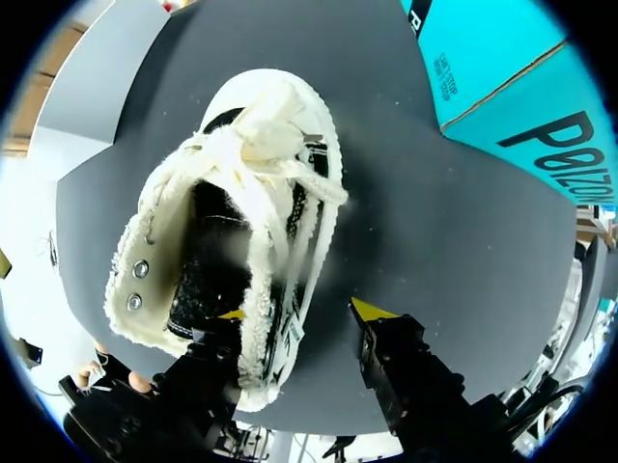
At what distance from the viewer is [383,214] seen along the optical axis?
0.14m

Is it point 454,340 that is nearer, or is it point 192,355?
point 192,355

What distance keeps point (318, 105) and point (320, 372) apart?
212 mm

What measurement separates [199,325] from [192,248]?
0.04 metres

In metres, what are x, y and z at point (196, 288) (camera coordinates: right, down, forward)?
(-0.051, 0.026, 0.078)

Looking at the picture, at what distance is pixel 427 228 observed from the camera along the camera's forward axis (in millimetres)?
142

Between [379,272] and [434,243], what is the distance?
2.01 inches

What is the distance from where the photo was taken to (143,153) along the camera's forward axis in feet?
0.51

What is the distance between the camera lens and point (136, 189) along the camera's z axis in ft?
0.52

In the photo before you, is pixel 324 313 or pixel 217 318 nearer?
pixel 217 318

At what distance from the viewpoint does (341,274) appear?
0.15 metres

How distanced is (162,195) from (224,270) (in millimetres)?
42

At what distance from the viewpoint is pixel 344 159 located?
143 mm

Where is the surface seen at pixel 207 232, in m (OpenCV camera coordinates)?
(-0.047, 0.002, 0.085)

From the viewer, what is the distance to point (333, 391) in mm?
158

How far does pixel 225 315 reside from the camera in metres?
0.08

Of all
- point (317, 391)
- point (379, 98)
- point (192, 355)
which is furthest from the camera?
point (317, 391)

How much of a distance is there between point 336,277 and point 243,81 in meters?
0.14

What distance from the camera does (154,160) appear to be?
155mm

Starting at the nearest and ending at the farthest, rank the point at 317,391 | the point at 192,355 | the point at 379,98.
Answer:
the point at 192,355
the point at 379,98
the point at 317,391

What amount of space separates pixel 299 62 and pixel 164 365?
1.256ft

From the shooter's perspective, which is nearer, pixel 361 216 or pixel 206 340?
pixel 206 340

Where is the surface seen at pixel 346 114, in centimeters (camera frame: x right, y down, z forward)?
(2.8, -9.0, 14.0)
